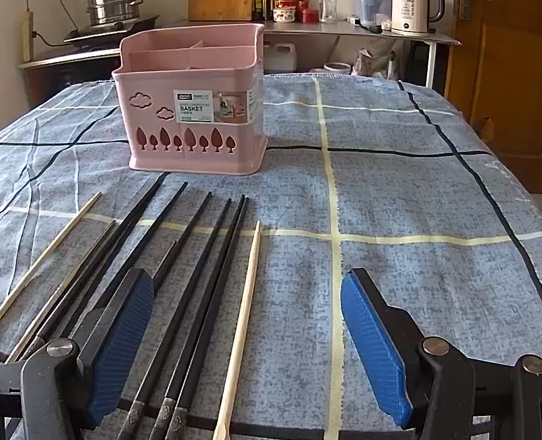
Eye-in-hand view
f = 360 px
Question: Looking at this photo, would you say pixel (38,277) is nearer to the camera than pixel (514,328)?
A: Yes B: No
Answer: B

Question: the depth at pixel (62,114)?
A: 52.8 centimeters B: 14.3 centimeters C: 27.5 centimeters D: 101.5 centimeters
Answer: A

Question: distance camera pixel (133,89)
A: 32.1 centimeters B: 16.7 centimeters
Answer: A

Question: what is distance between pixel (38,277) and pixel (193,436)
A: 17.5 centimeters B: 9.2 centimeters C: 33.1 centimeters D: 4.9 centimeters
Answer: A

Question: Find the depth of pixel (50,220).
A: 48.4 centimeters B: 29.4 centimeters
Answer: B

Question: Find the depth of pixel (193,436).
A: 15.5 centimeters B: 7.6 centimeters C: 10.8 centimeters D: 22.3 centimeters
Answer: A

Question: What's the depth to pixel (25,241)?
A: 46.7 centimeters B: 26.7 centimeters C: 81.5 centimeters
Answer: B

